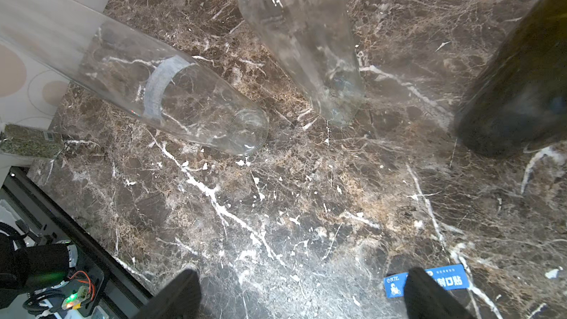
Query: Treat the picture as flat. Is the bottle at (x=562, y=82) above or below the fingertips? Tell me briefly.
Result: In the picture, the bottle at (x=562, y=82) is above the fingertips.
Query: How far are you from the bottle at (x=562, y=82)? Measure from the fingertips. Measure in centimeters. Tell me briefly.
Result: About 15.8 cm from the bottle at (x=562, y=82).
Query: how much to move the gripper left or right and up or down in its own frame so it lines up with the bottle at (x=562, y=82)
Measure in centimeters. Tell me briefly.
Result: Go 13.3 cm right and 5.9 cm up.
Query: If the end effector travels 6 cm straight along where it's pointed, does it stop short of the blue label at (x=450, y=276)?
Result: yes
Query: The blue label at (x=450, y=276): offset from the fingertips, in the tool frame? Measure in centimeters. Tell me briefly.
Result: You'd move 14.7 cm right, 13.0 cm down and 9.9 cm forward.
